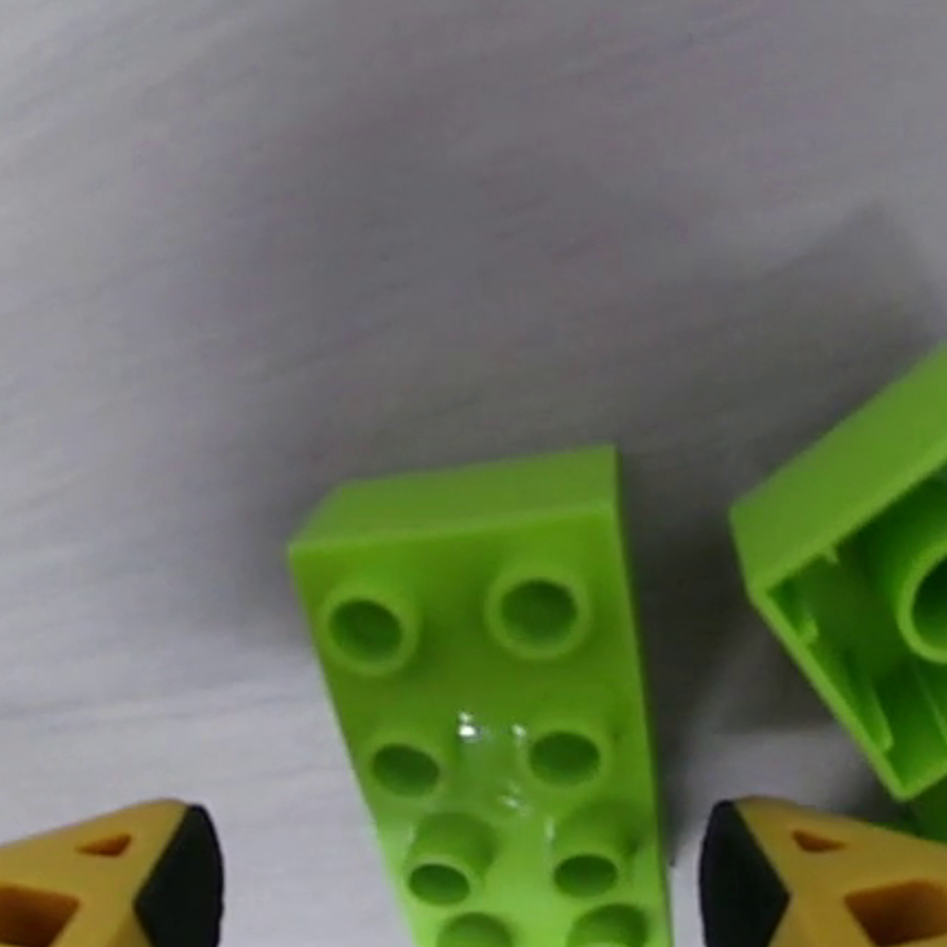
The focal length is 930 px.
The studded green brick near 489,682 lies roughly 0.023 metres from the fingertips.
